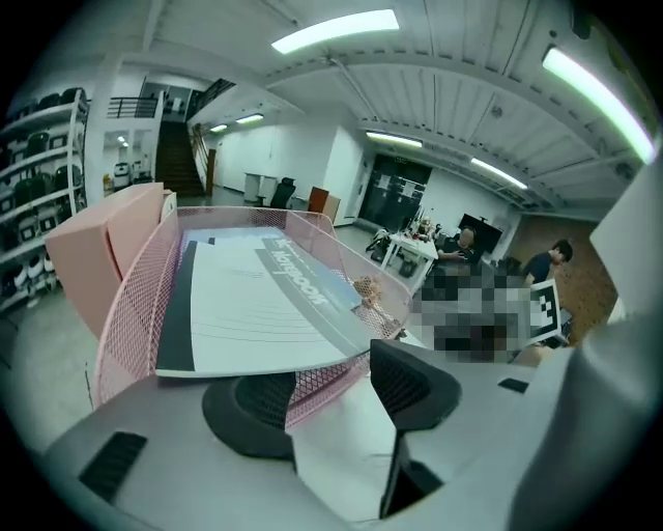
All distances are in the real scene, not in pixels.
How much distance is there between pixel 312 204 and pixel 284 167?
1.246 meters

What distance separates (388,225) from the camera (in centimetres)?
484.6

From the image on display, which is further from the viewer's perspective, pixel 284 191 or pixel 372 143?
pixel 372 143

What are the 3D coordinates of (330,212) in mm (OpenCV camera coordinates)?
(-38, -1215, 3497)

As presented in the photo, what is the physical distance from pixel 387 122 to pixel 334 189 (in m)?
1.938

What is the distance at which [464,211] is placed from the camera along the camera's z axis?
3.621 metres

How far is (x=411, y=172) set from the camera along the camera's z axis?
158.51 inches

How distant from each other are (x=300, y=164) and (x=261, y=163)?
1.346 metres

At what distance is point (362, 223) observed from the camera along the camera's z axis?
514.2 cm

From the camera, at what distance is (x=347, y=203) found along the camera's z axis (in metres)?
4.298

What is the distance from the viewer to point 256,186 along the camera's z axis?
3.486 meters

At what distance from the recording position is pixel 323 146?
9.087 feet

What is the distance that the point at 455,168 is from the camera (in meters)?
3.066

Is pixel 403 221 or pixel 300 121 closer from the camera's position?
pixel 403 221

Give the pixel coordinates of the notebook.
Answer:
[260, 312]

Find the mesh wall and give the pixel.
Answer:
(125, 323)

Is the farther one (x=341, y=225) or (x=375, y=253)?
(x=341, y=225)

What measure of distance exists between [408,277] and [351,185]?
285.7 cm

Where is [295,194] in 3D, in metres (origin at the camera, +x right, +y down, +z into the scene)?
(-0.855, -1.633, 3.400)
